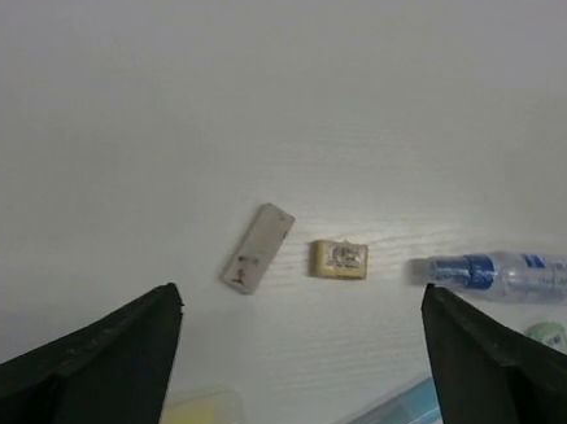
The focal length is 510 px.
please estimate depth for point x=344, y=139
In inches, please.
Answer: Looks like 13.2 inches.
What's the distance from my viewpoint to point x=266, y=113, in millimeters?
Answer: 328 millimeters or so.
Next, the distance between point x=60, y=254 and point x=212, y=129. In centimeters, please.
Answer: Somewhere around 11.4 centimeters.
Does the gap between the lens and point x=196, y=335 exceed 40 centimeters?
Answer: no
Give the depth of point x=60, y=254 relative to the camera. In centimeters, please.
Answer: About 29.4 centimeters.
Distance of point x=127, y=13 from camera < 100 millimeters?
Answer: no
